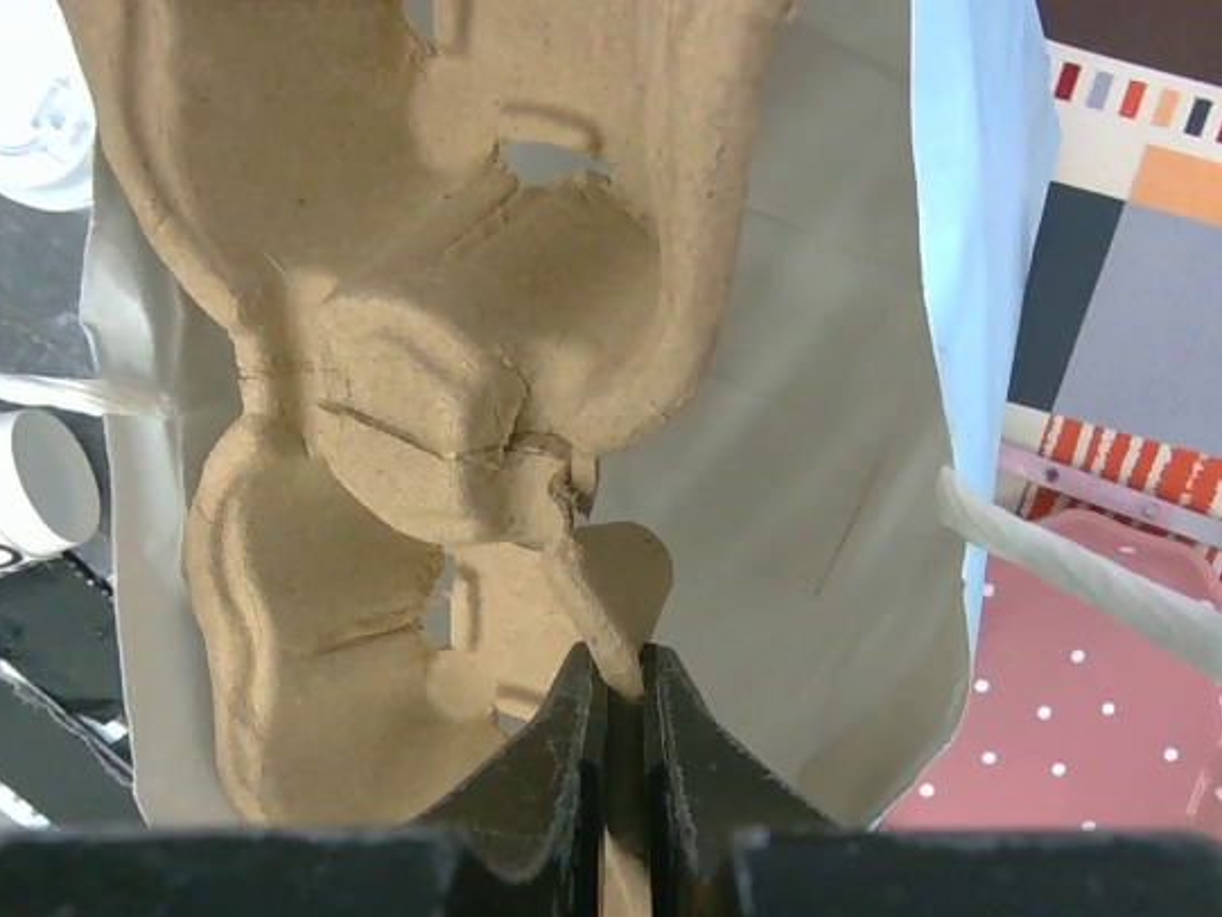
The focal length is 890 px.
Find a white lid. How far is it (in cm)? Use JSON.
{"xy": [35, 475], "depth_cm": 36.0}
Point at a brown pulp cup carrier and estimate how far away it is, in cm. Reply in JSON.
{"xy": [455, 333], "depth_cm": 12.0}
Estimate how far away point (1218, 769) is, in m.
0.400
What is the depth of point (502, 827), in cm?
7.7
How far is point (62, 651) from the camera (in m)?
0.423
